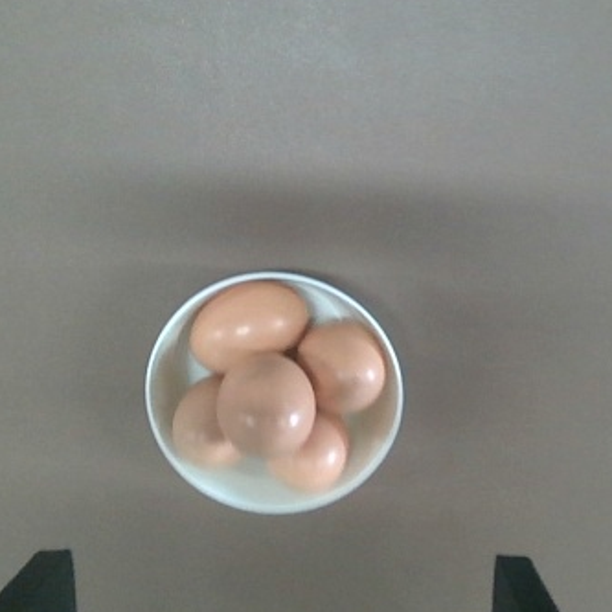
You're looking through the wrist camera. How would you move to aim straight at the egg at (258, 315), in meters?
left by 0.025 meters; up by 0.040 meters

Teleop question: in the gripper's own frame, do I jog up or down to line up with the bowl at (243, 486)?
down

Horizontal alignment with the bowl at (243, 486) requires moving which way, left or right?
left

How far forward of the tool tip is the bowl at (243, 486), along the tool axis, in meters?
0.182 meters

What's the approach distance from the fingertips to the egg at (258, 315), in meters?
0.170 meters

